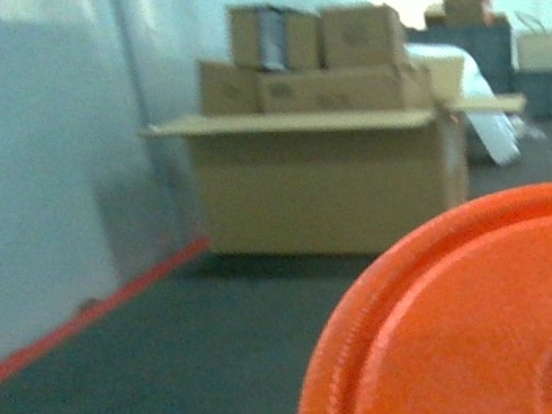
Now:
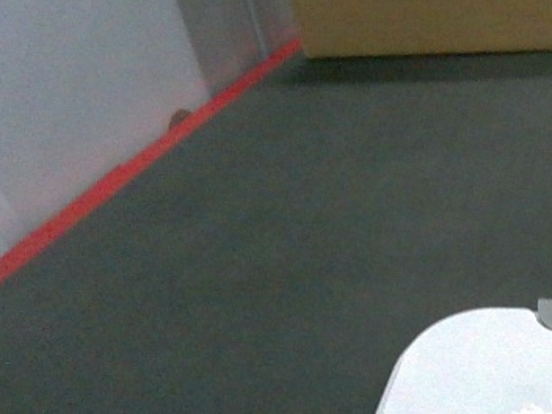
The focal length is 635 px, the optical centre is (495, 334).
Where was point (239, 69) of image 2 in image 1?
[150, 261]
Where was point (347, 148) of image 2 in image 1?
[224, 338]
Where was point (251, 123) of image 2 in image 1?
[149, 312]
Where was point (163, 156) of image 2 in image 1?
[62, 341]
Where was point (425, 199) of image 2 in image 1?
[276, 386]
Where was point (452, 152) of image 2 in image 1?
[310, 345]
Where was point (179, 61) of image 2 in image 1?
[92, 259]
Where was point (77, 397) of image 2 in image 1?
out of view
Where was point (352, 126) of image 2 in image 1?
[234, 318]
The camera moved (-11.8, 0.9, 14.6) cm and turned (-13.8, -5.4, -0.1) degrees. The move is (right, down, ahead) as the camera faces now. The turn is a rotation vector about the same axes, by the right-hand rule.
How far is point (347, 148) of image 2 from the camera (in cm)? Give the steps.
Same point in image 1: (224, 338)
Lens distortion: small
With the camera's turn undone = (224, 338) rotated by (13.8, 5.4, 0.1) degrees = (286, 184)
Shift in x = 286 − 347 = -61 px
Pixels from centre = 286 − 495 = -209 px
Depth = (focal length × move right − pixels from centre × move ahead) / shift = (635 × (-11.8) − (-209) × 14.6) / (-61) = (-7493 − (-3051.4)) / (-61) = -4441.6 / (-61) = 72.8 cm
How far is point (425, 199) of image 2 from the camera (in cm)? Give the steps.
Same point in image 1: (276, 386)
Lens distortion: small
With the camera's turn undone = (276, 386) rotated by (13.8, 5.4, 0.1) degrees = (340, 232)
Shift in x = 340 − 425 = -85 px
Pixels from centre = 340 − 495 = -155 px
Depth = (focal length × move right − pixels from centre × move ahead) / shift = (635 × (-11.8) − (-155) × 14.6) / (-85) = (-7493 − (-2263)) / (-85) = -5230 / (-85) = 61.5 cm
